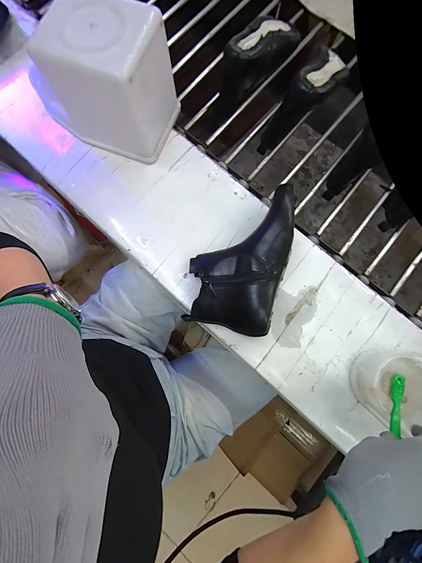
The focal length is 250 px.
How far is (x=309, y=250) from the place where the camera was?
0.446m

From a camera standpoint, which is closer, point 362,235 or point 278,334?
point 278,334

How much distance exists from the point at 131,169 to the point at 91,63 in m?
0.162

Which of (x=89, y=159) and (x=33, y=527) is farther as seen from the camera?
(x=89, y=159)

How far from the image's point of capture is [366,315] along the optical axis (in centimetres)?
42.6

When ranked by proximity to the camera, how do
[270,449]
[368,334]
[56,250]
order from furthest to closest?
[270,449] > [56,250] > [368,334]

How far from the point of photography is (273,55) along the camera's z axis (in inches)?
20.12

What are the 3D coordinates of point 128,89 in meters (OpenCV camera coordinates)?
(-0.113, -0.264, 0.350)

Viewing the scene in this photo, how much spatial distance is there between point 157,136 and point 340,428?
58.2 centimetres

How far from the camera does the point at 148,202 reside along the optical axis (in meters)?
0.462

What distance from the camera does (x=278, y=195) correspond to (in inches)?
15.59

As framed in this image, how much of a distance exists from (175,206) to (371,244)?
51.3 cm

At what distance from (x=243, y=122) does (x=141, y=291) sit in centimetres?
40.9

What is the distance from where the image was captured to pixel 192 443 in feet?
1.510

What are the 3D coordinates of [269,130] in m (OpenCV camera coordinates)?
(0.115, -0.297, 0.501)

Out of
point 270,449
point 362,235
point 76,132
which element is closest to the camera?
point 76,132

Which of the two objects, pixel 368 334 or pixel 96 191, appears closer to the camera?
pixel 368 334

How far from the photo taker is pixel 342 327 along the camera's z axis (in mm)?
423

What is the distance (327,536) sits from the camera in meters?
0.231

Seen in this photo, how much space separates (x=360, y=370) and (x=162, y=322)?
360mm

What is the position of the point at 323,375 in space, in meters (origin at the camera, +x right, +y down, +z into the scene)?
(0.181, 0.151, 0.409)

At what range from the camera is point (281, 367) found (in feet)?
1.350

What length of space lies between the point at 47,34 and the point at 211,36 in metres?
0.404
